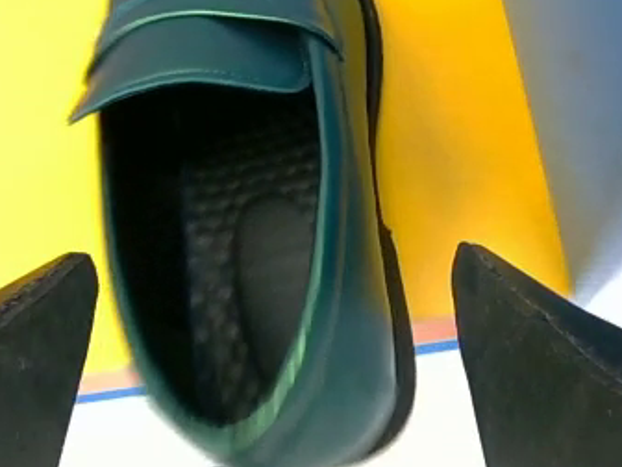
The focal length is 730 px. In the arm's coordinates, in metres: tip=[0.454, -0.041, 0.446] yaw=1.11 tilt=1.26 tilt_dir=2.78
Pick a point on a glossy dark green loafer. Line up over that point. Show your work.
Glossy dark green loafer: at (234, 76)
Spot straight below the gripper: (323, 300)
Error right in the image ≈ -0.026 m
Error up in the image ≈ 0.068 m
Image right, in the arm's axes = (cos(yaw), sin(yaw)) = (cos(1.11), sin(1.11)) = (0.445, 0.896)
Image up, in the arm's axes = (-sin(yaw), cos(yaw)) = (-0.896, 0.445)
Move = error right · image right + error up · image up = -0.026 · (0.445, 0.896) + 0.068 · (-0.896, 0.445) = (-0.072, 0.007) m
New position = tip + move = (0.454, -0.041) + (-0.072, 0.007) = (0.382, -0.034) m
Length of the move = √((-0.072)² + 0.007²) = 0.072 m
Lined up before the move (within 0.02 m)? 0.072 ≥ 0.02, so no
